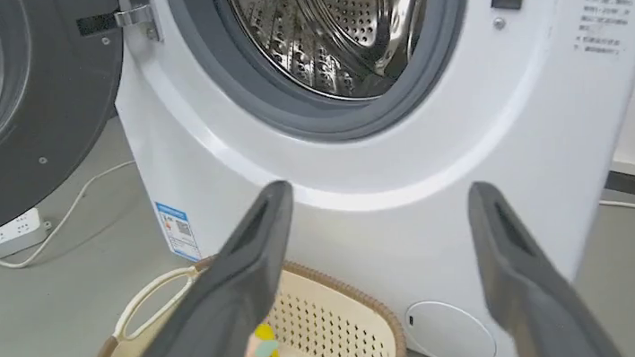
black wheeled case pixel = not in the image
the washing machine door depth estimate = 50.4 cm
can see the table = no
